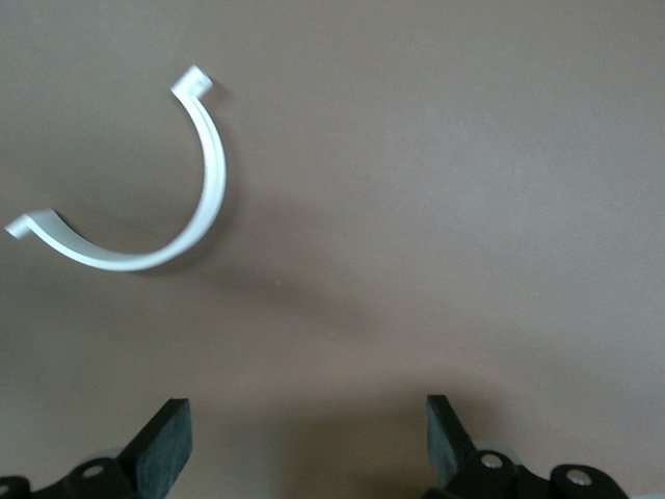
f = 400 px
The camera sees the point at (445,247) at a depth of 0.33 metres.
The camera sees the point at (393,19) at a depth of 0.30 metres.
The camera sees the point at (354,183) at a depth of 0.32 metres.
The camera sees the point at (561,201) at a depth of 0.32 metres.
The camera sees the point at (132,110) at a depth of 0.31 metres.
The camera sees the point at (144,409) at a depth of 0.36 metres.
